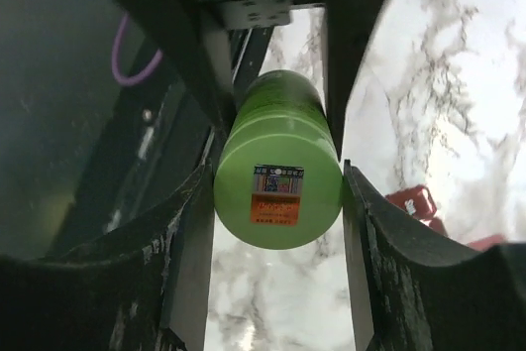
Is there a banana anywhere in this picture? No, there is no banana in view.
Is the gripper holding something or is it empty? Holding something
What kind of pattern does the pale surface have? It has a marble-like pattern of grey and brownish veins on white.
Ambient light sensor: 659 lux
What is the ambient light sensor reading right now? The ambient light sensor reads 659 lux.
sideways move needed to align with the point at pixel (277, 183)? Lining my fingers up with the point at pixel (277, 183) takes a sideways move of 0.1 centimeters left.
